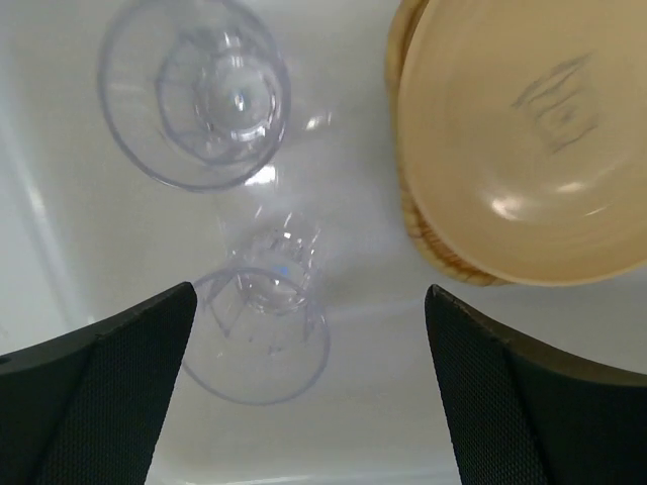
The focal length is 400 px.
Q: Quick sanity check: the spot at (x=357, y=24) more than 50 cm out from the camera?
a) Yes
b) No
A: b
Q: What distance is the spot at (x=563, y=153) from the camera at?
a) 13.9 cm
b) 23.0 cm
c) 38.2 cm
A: b
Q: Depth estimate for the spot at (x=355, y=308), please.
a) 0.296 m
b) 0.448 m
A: a
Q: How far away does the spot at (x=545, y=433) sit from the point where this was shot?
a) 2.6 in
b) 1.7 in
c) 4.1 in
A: a
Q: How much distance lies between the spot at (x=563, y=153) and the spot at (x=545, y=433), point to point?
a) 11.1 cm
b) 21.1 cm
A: b
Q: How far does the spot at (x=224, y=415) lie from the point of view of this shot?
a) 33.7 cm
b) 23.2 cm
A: a
